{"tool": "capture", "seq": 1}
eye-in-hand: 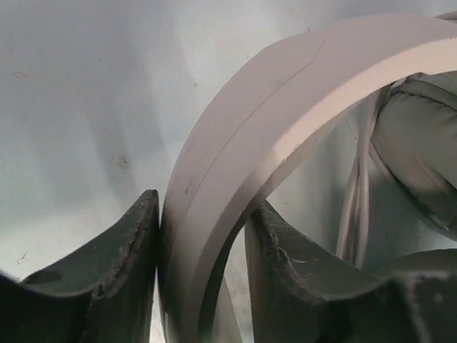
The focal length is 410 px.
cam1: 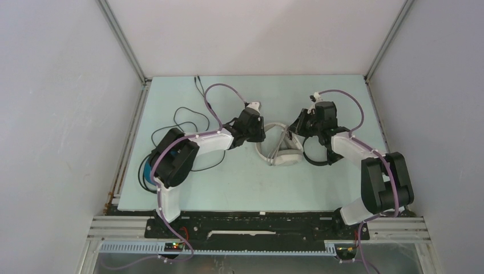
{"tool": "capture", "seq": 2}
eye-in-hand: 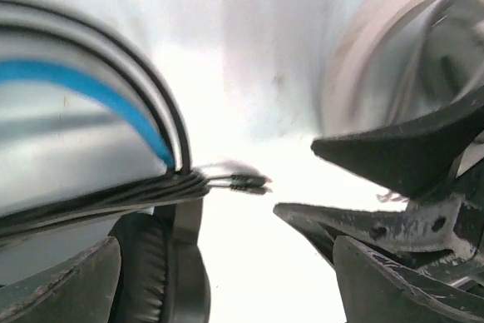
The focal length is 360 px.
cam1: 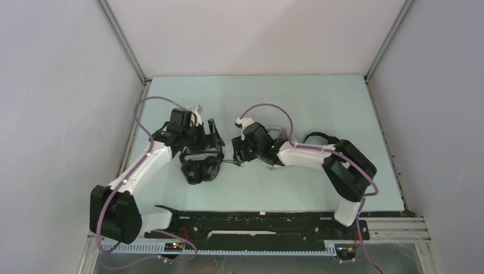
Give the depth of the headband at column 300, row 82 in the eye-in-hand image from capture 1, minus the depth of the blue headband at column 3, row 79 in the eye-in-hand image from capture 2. -8.6 cm.
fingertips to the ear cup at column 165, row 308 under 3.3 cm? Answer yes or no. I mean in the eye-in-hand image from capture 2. No.
